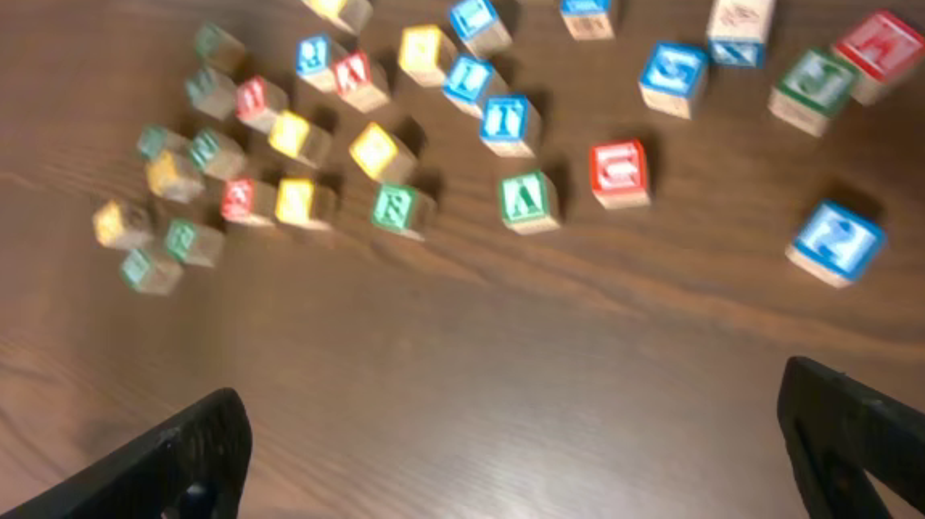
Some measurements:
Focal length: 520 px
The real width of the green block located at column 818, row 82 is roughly 3.1 centimetres.
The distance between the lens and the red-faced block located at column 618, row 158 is 30.8 centimetres.
